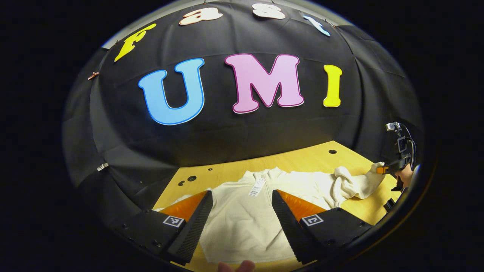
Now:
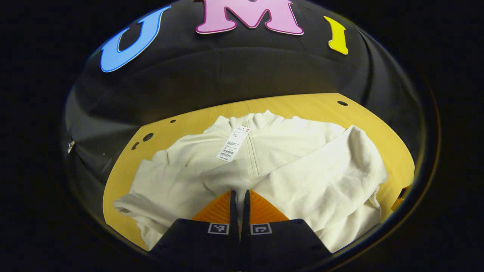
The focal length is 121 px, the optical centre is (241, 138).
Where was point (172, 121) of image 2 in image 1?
[210, 169]
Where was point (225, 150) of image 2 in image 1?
[253, 191]
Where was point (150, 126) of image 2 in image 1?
[189, 169]
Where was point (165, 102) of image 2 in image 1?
[205, 155]
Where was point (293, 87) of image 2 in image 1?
[295, 145]
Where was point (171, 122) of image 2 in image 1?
[208, 169]
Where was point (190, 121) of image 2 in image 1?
[225, 171]
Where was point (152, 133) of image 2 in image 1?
[194, 176]
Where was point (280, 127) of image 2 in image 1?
[284, 178]
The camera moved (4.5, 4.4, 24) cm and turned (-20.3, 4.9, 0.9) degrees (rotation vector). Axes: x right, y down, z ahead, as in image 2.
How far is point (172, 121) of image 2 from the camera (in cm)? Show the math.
Match in image 1: (210, 169)
Lens distortion: too large to triangulate
Estimated depth ≈ 44.3 cm
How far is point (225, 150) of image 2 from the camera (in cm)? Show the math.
Match in image 1: (253, 191)
Lens distortion: too large to triangulate
Estimated depth ≈ 25.5 cm
